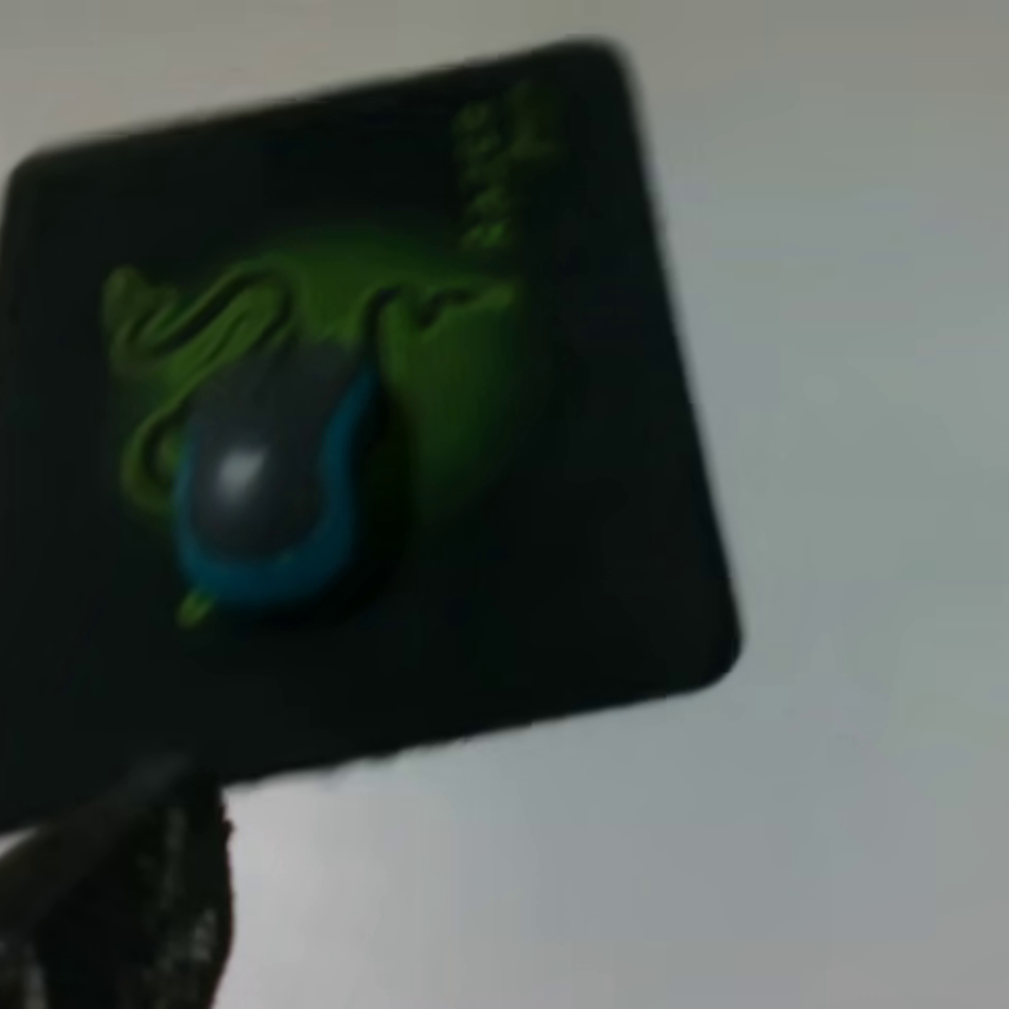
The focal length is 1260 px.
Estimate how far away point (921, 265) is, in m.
0.430
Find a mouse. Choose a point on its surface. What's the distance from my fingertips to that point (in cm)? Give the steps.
Where the fingertips would meet: pixel (711, 838), depth ≈ 12.0 cm
Mouse: pixel (268, 505), depth ≈ 37.2 cm
Forward = object depth - fingertip depth = 37.2 - 12.0 = 25.2 cm
Right of the fingertips ≈ -12.0 cm
Down from the fingertips ≈ -3.3 cm
Total distance = √(forward² + right² + down²) = √(25.2² + (-12.0)² + (-3.3)²) = 28.1 cm
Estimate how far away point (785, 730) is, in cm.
35.8
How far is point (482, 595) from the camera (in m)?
0.388
